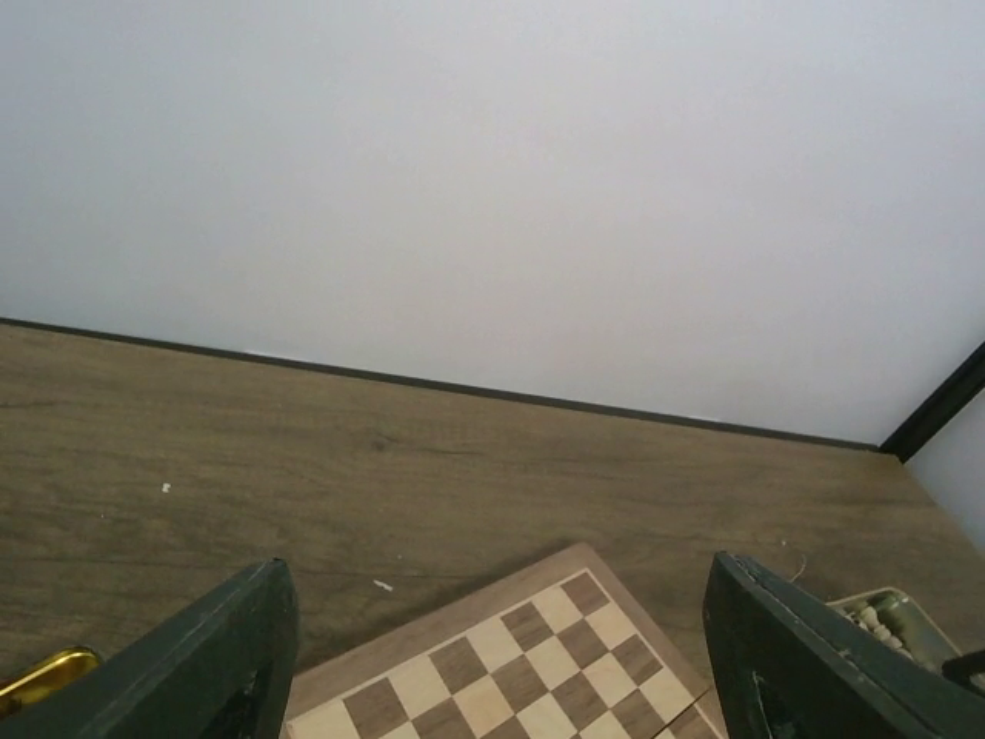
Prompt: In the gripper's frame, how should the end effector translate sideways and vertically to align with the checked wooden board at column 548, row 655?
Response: Right by 3.4 centimetres, then down by 28.5 centimetres.

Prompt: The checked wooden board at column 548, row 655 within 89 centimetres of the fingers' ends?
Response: Yes.

